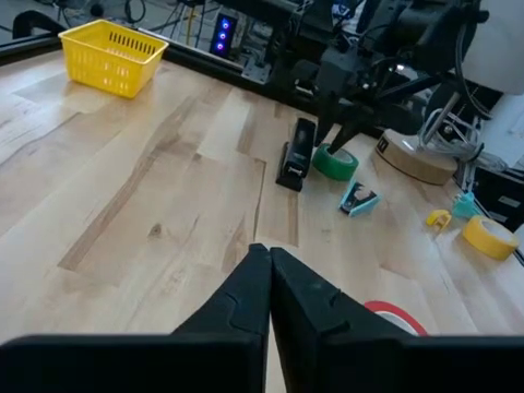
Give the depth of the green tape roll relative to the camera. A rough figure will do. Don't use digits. forty-nine centimetres
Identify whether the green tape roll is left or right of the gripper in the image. right
